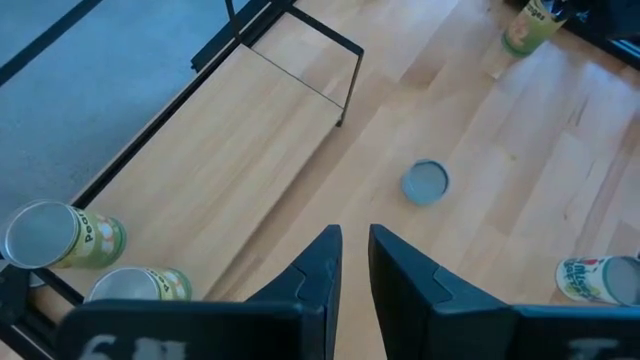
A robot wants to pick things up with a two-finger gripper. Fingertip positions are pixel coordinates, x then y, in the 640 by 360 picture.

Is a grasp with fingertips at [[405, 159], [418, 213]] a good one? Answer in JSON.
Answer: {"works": true}

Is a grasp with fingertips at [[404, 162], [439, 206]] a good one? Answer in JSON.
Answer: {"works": true}

